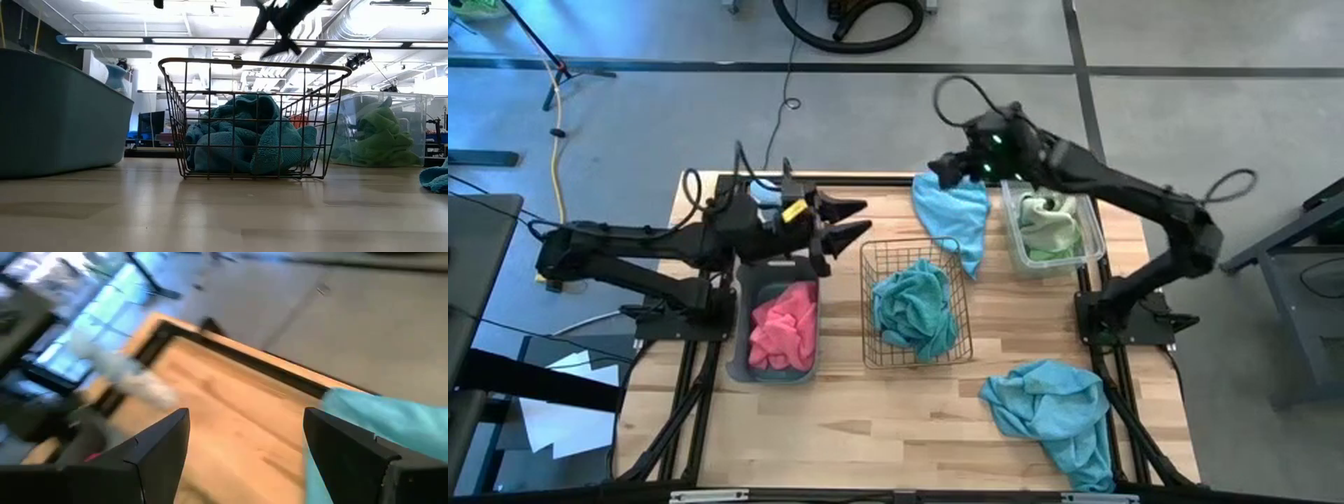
### how far left or right do the fingers have to go to be in line with the teal towel near (392, 420)
No need to be exact. Write numbers in words.
two hundred nine millimetres to the right

### Depth estimate for the teal towel near (392, 420), please. No need to be exact. Write numbers in words.
three hundred one millimetres

### As seen by the hand camera, should the hand move up or down to line up on the teal towel near (392, 420)?
down

